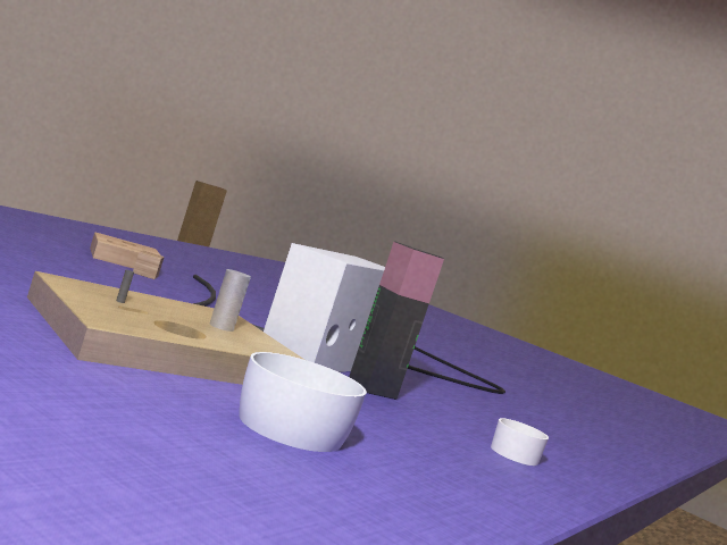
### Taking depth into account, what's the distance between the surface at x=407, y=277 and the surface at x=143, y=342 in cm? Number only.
19.8

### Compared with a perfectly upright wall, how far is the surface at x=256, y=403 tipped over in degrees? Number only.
7

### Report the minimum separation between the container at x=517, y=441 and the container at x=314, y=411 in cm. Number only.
13.0

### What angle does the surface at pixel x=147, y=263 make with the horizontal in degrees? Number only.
90

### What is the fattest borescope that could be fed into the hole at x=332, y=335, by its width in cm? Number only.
1.7

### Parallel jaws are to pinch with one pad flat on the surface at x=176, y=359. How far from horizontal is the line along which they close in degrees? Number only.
0

